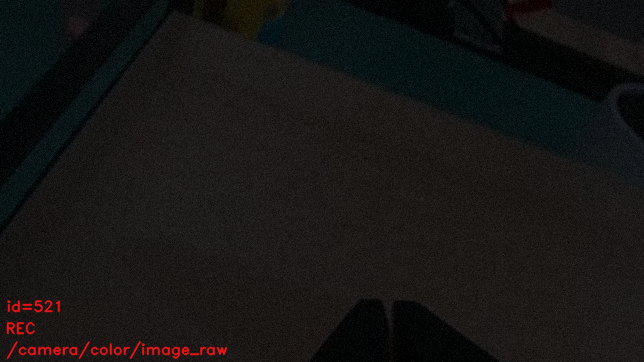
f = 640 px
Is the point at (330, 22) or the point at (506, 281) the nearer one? The point at (506, 281).
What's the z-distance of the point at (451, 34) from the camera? ~60.7 centimeters.
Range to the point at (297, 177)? ~22.7 centimeters.
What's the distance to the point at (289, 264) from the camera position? ~19.8 centimeters.
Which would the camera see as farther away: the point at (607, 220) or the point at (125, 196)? The point at (607, 220).
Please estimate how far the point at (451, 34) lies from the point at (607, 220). ~37.8 centimeters.
